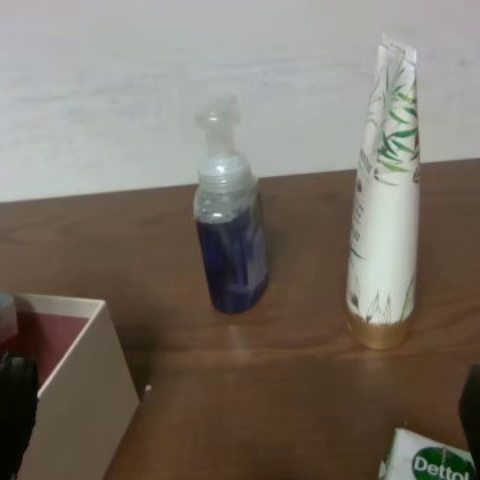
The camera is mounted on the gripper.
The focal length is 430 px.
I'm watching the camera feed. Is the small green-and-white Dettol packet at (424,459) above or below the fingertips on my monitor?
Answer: Below
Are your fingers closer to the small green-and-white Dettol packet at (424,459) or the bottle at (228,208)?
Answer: The small green-and-white Dettol packet
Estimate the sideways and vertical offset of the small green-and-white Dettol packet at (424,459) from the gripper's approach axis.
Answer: Right 8.9 cm, down 12.0 cm
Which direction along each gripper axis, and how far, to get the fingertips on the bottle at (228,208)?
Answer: Left 1.5 cm, down 4.4 cm, forward 23.4 cm
